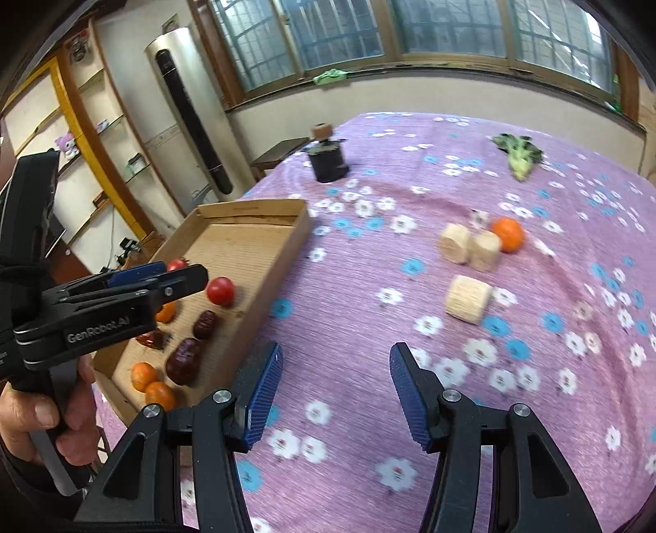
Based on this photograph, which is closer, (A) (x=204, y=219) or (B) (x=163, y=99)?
(A) (x=204, y=219)

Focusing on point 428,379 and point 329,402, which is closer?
point 428,379

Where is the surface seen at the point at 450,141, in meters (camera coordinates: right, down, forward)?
(0.222, -0.270, 0.392)

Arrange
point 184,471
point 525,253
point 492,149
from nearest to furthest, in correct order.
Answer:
point 184,471
point 525,253
point 492,149

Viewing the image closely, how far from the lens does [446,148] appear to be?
376 mm

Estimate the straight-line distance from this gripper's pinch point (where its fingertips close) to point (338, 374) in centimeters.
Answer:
6.1

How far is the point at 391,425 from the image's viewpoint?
14.7cm

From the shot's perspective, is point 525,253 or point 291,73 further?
point 291,73

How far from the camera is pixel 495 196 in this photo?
26.5cm

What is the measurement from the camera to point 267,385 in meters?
0.090

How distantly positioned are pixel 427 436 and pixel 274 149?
1.749 meters

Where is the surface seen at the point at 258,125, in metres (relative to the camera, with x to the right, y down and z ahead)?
(-0.577, -1.197, 1.591)

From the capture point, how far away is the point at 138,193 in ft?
4.655

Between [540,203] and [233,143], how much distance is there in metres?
1.975

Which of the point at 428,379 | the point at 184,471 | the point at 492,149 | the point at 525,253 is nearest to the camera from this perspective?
the point at 428,379

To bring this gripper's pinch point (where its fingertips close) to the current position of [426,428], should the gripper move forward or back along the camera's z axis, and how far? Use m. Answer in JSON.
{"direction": "back", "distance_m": 0.063}

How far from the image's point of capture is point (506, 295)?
0.179m

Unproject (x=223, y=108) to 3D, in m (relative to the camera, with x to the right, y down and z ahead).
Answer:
(-0.868, -1.359, 1.478)

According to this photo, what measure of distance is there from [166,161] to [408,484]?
223.1 cm

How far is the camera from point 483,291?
161 millimetres

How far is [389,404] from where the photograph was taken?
0.157m

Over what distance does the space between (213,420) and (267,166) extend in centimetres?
156.1

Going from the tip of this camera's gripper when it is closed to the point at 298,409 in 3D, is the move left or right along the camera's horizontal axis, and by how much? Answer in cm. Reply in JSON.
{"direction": "left", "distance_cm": 2.8}

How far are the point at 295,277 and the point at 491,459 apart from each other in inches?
9.40

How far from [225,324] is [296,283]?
0.274 ft

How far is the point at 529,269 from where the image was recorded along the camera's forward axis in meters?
0.187

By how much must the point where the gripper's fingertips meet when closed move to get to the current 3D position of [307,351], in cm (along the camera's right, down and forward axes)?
(-2.4, 2.0, 7.1)
